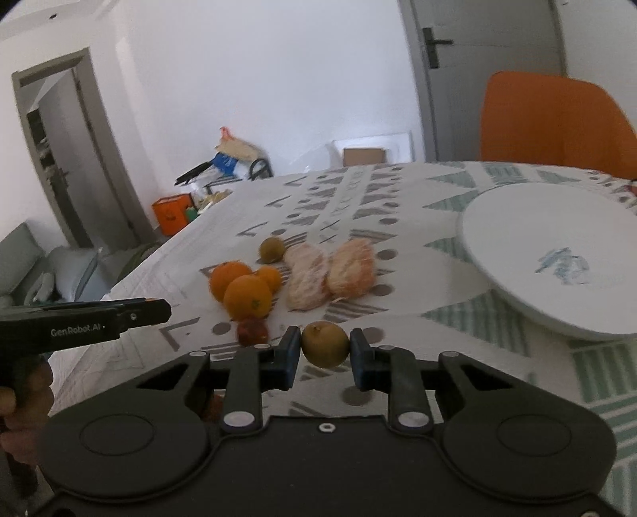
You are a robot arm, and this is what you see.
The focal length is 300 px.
What distance separates the spot at pixel [299, 380] from the camera? Measure in inches. Number only.
Answer:
7.1
Tell me how far into the scene the small dark red fruit near [251, 332] sits, measured from the camera. Measure in inches. Number only.
Answer:
8.0
Is the spot at pixel [145, 384] or the orange chair near [553, 119] the nearer one?
Answer:
spot at pixel [145, 384]
what depth is the spot at pixel [419, 67] at
Measure in inches. Number only.
Answer:
48.6
the spot at pixel [344, 145] or the spot at pixel [555, 273] nearer to camera
Answer:
spot at pixel [555, 273]
does the spot at pixel [72, 244] sit closer to the lens than the spot at pixel [75, 198] does
Answer:
yep
what is distance between the orange chair near [553, 119] and the small dark red fruit near [251, 332]
Measure in inches. Number only.
Answer:
30.5
